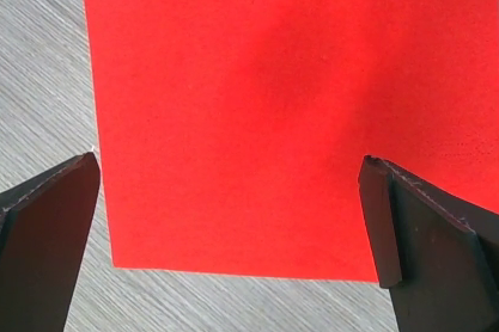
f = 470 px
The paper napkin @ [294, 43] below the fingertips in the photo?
no
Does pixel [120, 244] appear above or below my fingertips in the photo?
below
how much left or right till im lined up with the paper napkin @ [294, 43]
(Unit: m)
0.030 m right
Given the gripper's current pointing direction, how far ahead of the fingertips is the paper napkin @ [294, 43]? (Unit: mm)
87 mm
